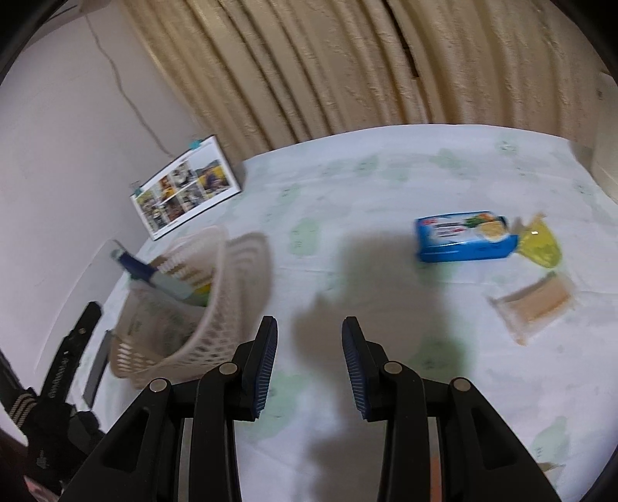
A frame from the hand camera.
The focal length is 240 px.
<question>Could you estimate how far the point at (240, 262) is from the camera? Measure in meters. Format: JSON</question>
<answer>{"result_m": 0.303}</answer>
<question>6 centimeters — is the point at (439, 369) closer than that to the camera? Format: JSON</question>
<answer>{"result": false}</answer>
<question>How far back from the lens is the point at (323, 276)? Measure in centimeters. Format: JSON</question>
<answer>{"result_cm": 23.2}</answer>
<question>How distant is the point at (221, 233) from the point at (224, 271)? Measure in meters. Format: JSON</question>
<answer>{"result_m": 0.055}</answer>
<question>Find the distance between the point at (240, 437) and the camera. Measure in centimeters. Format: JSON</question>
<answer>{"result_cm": 14.7}</answer>
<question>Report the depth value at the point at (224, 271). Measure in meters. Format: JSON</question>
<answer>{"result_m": 0.185}</answer>
